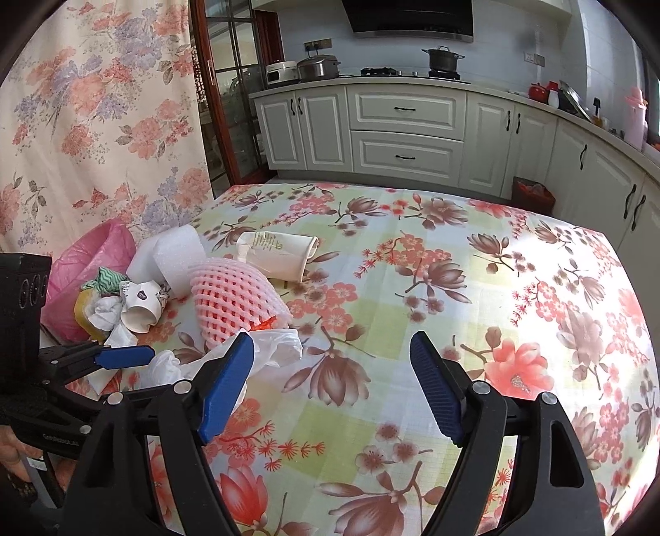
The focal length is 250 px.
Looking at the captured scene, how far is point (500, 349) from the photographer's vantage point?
18.7 centimetres

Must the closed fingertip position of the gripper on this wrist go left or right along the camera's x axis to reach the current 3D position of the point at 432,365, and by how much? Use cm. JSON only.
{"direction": "right", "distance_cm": 3.8}

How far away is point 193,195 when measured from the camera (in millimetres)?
658

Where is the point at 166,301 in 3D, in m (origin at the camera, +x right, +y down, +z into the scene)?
(-0.208, 0.036, 0.271)

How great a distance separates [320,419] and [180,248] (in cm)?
23.2

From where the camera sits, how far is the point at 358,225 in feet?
1.127

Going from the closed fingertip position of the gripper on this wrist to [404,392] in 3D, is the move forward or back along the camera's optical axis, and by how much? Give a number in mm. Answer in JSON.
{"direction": "forward", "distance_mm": 49}

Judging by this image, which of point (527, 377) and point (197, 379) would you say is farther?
point (527, 377)

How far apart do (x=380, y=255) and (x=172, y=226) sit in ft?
2.019

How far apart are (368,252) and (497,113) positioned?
1438 mm

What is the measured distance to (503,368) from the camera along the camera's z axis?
0.570 feet

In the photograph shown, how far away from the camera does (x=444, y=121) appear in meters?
1.195

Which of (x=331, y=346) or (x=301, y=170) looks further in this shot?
(x=301, y=170)

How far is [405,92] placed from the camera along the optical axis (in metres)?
1.180

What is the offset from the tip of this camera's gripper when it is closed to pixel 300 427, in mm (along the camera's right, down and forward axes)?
(-25, 82, 39)

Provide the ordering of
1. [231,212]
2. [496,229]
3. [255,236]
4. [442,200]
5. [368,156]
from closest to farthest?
[255,236] < [496,229] < [442,200] < [231,212] < [368,156]

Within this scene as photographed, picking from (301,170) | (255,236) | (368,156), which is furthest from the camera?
(301,170)

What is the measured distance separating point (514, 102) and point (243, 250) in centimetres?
158.3

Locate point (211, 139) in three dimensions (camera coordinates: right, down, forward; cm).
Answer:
(-100.3, -111.7, 174.6)

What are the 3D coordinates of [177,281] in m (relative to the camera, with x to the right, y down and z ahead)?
(-0.187, 0.011, 0.268)

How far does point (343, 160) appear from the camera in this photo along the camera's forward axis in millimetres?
1686

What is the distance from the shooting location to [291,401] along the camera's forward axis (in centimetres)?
18.4

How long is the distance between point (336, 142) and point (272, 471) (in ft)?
5.925

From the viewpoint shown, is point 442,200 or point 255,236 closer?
point 255,236

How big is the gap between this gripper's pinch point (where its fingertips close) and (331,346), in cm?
9.2

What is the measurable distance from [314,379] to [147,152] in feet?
2.204

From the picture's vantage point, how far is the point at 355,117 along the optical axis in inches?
55.84
